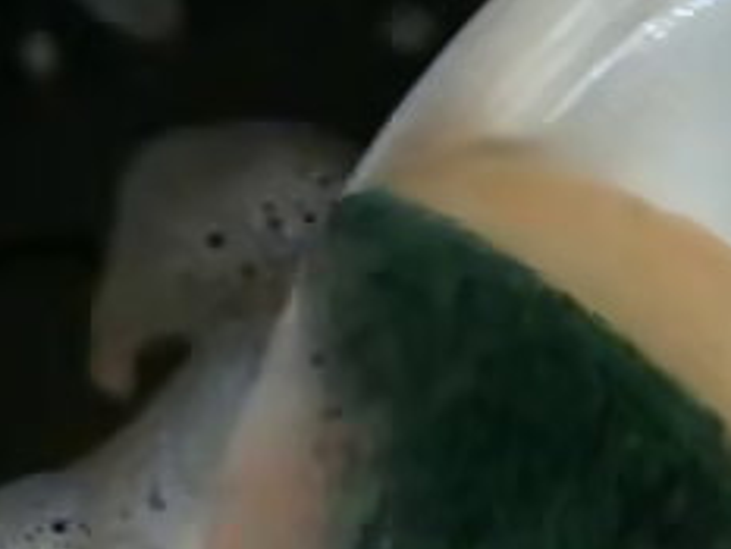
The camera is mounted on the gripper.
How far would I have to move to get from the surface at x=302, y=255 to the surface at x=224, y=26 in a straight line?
0.027 metres
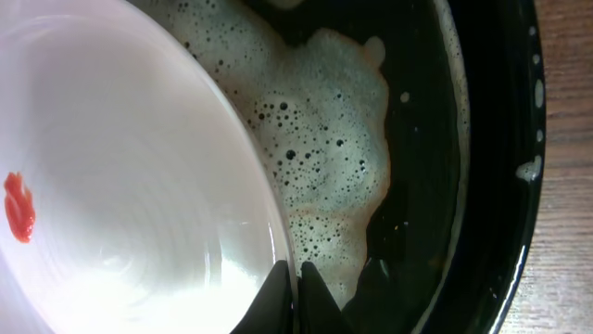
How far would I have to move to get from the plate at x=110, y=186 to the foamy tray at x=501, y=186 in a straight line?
0.148 metres
